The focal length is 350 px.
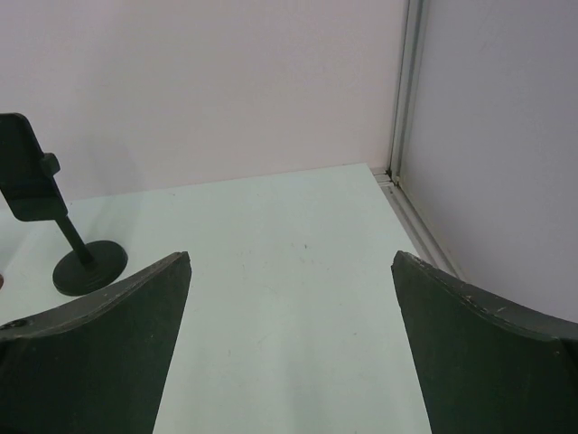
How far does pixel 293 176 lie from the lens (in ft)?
2.408

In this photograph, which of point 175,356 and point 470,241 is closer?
point 175,356

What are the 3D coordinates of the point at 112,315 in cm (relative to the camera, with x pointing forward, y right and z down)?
(8.7, -4.5, 2.4)

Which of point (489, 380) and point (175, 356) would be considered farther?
point (175, 356)

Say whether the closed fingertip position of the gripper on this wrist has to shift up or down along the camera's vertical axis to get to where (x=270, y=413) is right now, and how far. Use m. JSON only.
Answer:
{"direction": "down", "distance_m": 0.194}

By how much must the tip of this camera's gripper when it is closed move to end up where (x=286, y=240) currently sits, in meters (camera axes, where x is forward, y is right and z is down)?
(0.439, -0.009, 0.017)

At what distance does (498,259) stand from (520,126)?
0.572ft

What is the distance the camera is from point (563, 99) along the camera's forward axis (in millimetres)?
347

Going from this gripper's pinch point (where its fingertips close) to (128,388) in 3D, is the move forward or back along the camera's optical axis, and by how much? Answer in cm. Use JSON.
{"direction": "back", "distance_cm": 5.4}

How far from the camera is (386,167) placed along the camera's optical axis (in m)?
0.781

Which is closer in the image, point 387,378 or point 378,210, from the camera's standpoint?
point 387,378

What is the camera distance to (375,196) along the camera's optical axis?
66.7cm

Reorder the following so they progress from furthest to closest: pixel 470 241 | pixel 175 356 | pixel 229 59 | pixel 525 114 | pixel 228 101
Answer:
pixel 228 101
pixel 229 59
pixel 470 241
pixel 175 356
pixel 525 114

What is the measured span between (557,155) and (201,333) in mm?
460

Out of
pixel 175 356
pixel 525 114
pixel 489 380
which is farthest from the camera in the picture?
pixel 175 356

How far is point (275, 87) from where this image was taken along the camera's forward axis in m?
0.645

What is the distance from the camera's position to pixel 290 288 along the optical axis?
0.510 metres

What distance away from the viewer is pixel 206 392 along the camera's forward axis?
40.4cm

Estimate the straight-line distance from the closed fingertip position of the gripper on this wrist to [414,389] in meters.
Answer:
0.328

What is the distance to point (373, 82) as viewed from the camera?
662 mm

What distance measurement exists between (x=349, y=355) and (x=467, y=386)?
363 mm

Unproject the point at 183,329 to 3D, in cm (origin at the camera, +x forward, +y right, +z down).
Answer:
(46.9, -14.6, 14.6)

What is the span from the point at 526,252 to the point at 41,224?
79.7 centimetres

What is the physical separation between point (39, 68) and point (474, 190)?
0.716 m

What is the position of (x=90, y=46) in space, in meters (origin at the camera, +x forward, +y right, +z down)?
(0.566, -0.328, -0.280)

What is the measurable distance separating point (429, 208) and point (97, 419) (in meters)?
0.642

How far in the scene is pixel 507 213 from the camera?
444 mm
